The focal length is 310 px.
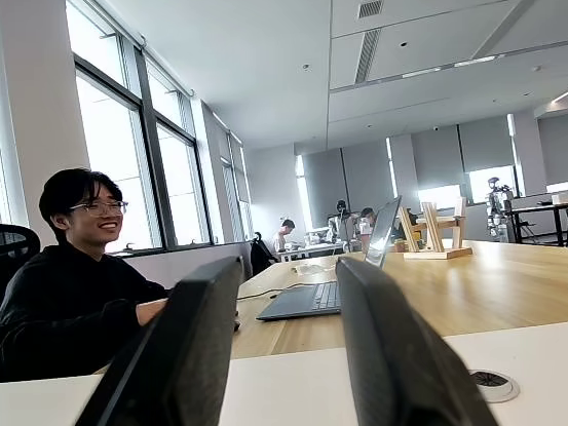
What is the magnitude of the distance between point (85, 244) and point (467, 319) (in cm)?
95.1

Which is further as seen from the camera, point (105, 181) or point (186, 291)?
point (105, 181)

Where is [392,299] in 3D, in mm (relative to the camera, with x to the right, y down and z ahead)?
(24, 19, 67)

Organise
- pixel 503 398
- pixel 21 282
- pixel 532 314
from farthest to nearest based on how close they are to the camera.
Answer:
pixel 21 282 → pixel 532 314 → pixel 503 398

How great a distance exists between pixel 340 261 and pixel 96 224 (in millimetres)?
963

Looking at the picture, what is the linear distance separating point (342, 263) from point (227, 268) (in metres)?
0.03

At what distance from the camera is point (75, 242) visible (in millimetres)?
884

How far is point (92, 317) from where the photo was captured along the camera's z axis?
2.195ft

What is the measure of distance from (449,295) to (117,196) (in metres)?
0.91

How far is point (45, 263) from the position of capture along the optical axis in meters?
0.83

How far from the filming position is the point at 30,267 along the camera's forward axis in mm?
810

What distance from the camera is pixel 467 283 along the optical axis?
64.3 cm

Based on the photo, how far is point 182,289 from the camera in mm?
69

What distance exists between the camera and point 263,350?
450 millimetres

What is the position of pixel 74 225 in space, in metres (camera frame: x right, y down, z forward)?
(-0.593, 0.036, 0.872)

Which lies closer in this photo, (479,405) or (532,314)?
(479,405)

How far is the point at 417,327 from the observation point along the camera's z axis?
0.201 feet

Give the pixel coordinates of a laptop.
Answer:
(304, 301)
